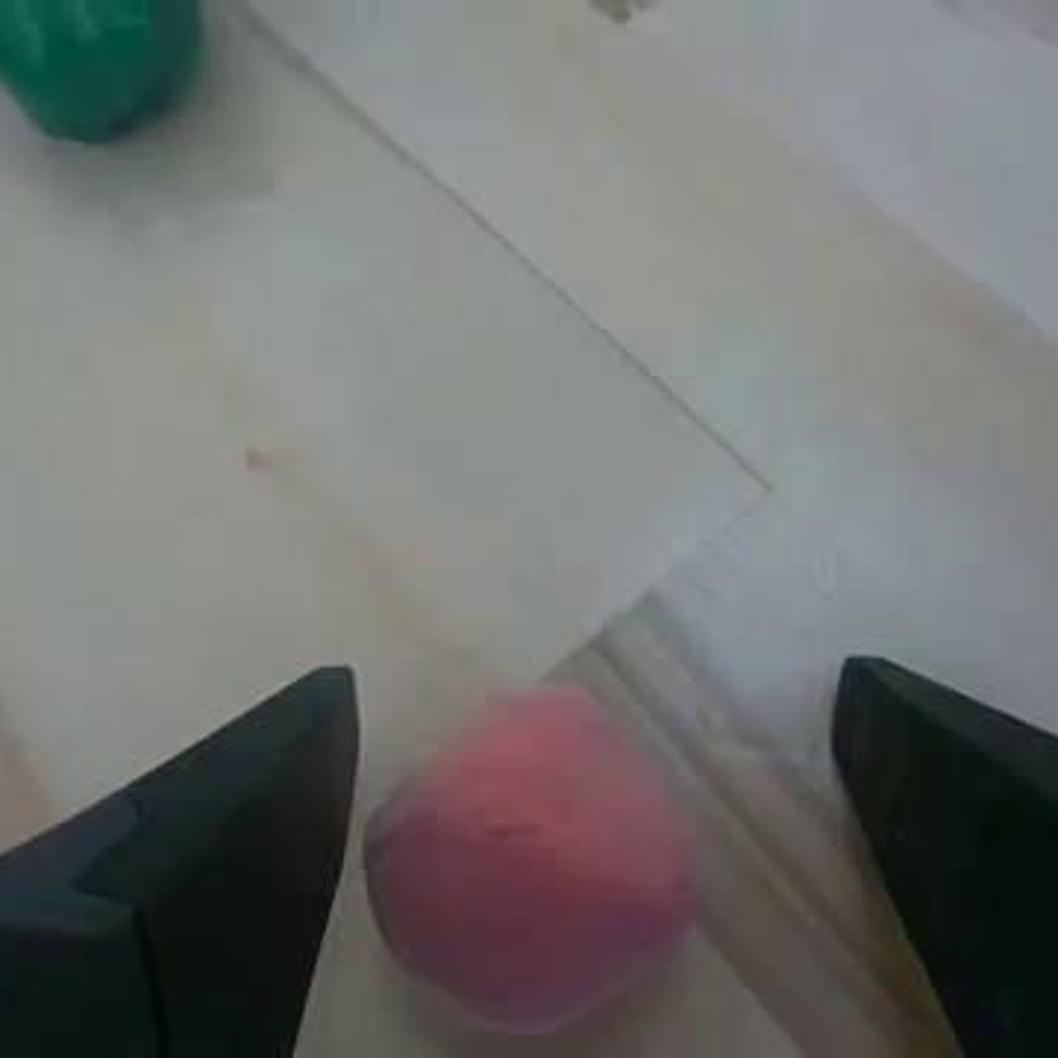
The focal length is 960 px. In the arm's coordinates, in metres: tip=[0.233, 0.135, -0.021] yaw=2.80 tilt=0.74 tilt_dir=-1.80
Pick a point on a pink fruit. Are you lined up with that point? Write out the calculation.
Pink fruit: pixel (530, 853)
Spot straight below the gripper: (605, 704)
Error right in the picture ≈ -0.008 m
Error up in the picture ≈ -0.018 m
Picture right, in the arm's axes = (cos(yaw), sin(yaw)) = (cos(2.80), sin(2.80)) = (-0.942, 0.335)
Picture up, in the arm's axes = (-sin(yaw), cos(yaw)) = (-0.335, -0.942)
Move = error right × picture right + error up × picture up = -0.008 × (-0.942, 0.335) + (-0.018) × (-0.335, -0.942) = (0.014, 0.014) m
Goal = tip + move = (0.233, 0.135) + (0.014, 0.014) = (0.247, 0.149) m
Distance to move = √(0.014² + 0.014²) = 0.01980 m
Lined up (within 0.02 m)? 0.01980 < 0.02, so yes
